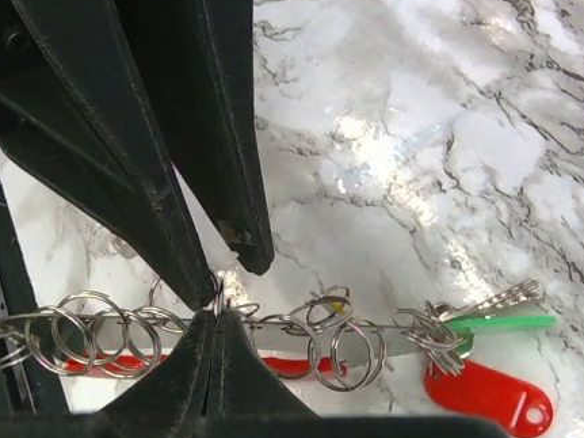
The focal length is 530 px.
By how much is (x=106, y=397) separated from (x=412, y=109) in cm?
21.8

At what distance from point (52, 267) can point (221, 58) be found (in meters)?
0.235

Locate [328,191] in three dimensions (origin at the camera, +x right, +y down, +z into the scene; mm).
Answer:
(18, -13, 271)

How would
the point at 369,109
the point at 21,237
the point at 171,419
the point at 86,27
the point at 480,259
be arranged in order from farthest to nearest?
the point at 21,237 > the point at 369,109 > the point at 480,259 > the point at 86,27 > the point at 171,419

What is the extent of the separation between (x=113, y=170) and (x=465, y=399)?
0.170 metres

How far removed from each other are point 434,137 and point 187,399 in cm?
20.9

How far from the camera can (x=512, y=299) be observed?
230mm

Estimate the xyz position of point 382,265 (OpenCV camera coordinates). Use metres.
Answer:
(0.042, 0.022, 0.251)

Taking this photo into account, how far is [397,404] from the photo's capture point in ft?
0.756

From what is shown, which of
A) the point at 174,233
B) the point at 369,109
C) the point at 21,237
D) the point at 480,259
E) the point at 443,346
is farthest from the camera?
the point at 21,237

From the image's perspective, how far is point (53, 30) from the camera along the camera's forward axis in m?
0.101

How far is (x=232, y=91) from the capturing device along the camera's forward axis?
13.2 cm

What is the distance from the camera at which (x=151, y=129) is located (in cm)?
11.9

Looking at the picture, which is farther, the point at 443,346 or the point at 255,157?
the point at 443,346

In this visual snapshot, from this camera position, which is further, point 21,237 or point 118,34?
point 21,237

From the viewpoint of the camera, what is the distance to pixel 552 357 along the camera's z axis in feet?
0.719

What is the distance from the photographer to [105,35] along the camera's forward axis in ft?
0.352

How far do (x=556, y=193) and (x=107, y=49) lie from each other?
0.655 feet

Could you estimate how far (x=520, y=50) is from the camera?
26.2 centimetres

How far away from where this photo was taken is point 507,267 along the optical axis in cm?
23.5

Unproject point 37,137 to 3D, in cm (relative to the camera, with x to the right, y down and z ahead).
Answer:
(-7.5, -2.4, 15.1)

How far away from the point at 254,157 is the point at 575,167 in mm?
162

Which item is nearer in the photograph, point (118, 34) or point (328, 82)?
point (118, 34)
